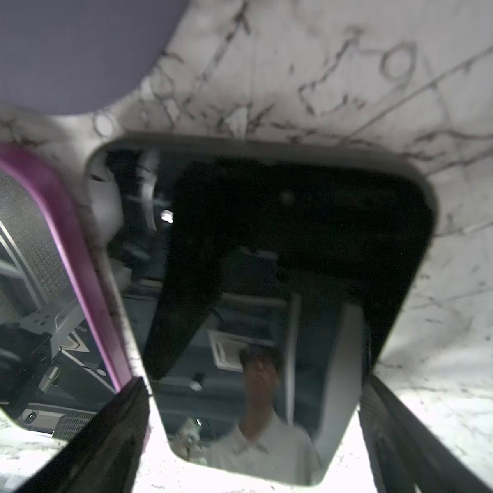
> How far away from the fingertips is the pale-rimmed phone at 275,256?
roughly 0.057 m
